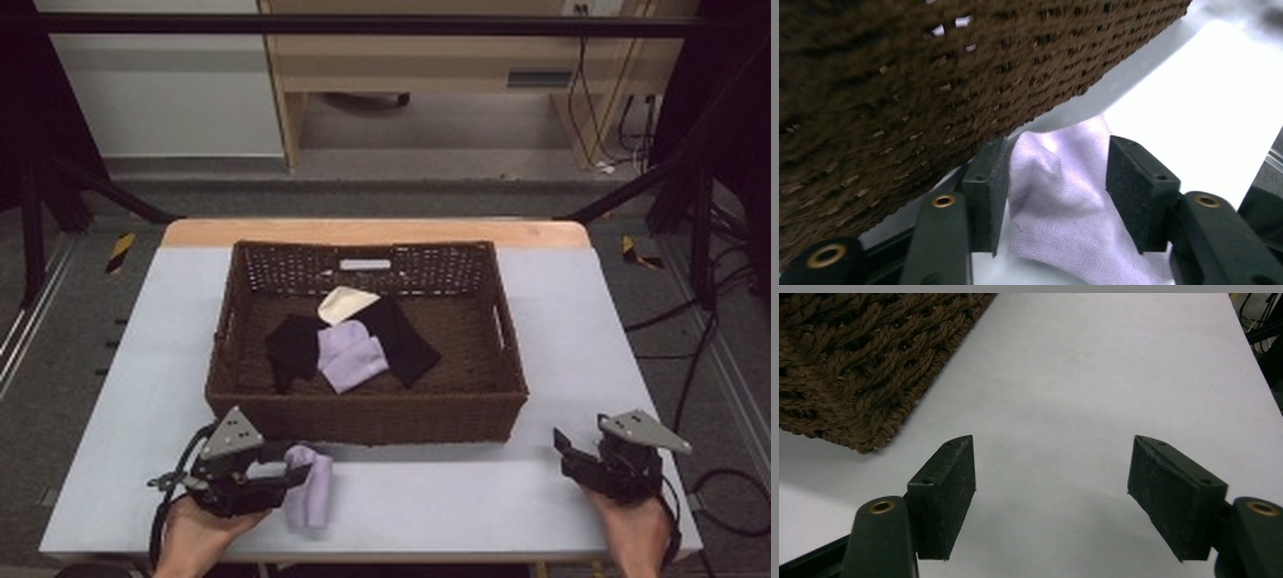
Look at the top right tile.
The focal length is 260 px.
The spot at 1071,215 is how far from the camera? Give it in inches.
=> 5.1 in
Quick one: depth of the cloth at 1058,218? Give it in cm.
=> 12.7 cm
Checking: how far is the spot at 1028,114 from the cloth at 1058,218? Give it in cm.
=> 7.1 cm
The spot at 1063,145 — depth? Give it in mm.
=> 161 mm
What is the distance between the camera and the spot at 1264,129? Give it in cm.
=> 21.2 cm
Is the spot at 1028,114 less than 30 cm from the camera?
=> yes
